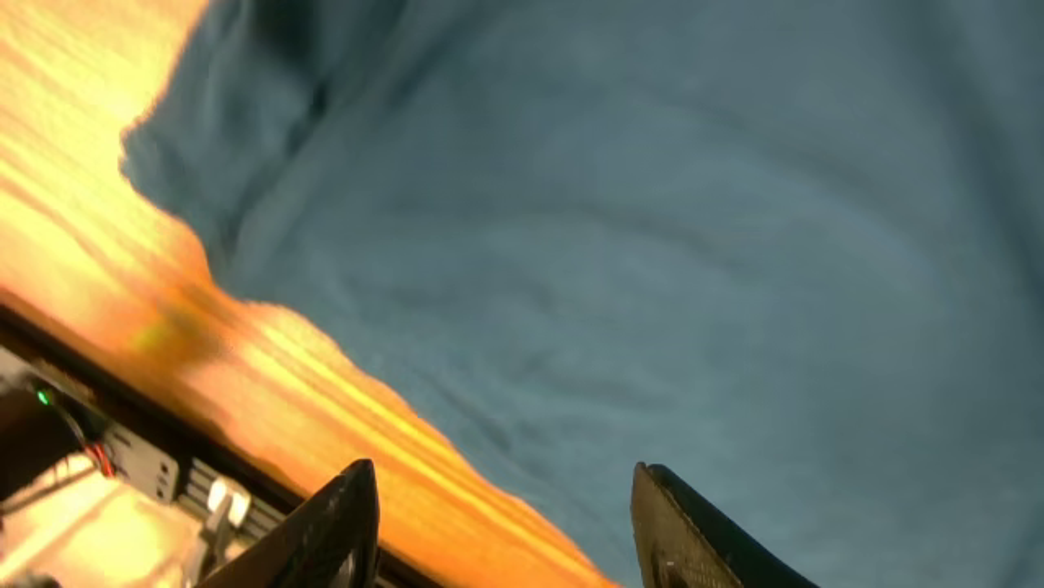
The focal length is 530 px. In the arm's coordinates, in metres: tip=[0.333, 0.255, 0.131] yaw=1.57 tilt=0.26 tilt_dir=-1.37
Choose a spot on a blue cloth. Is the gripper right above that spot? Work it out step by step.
Blue cloth: pixel (650, 222)
Spot straight below the gripper: (607, 223)
Offset right in the image ≈ 0.017 m
Offset up in the image ≈ 0.002 m
Image right, in the arm's axes = (cos(yaw), sin(yaw)) = (cos(1.57), sin(1.57)) = (0.001, 1.000)
Image up, in the arm's axes = (-sin(yaw), cos(yaw)) = (-1.000, 0.001)
Move = offset right × image right + offset up × image up = 0.017 × (0.001, 1.000) + 0.002 × (-1.000, 0.001) = (-0.002, 0.017) m
Goal = tip + move = (0.333, 0.255) + (-0.002, 0.017) = (0.331, 0.272) m
Length of the move = √((-0.002)² + 0.017²) = 0.017 m
Lined up (within 0.02 m)? 0.017 < 0.02, so yes
